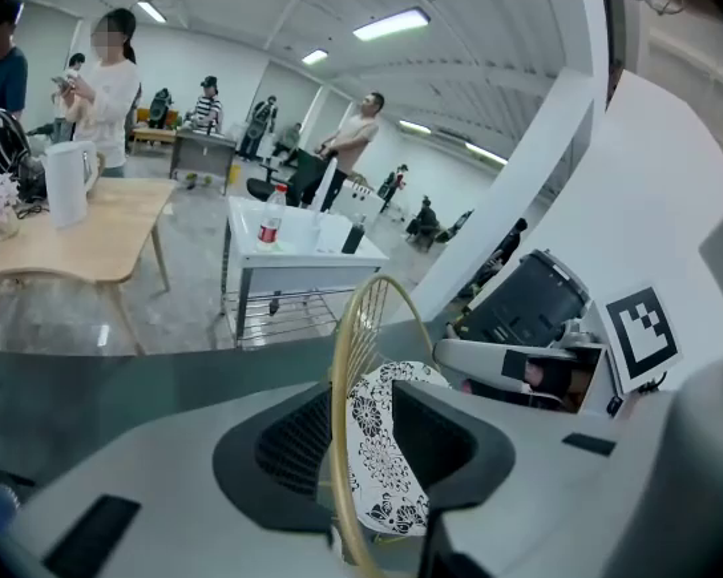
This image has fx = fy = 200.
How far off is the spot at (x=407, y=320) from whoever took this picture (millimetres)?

About 1594mm from the camera.

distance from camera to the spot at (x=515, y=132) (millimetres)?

Approximately 2183mm.

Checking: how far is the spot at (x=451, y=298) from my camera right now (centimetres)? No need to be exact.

The depth is 159cm.

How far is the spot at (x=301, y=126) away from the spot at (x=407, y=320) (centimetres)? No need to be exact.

Roughly 574cm.

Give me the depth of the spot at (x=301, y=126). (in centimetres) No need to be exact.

Depth: 435cm.

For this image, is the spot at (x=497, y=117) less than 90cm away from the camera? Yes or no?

No.

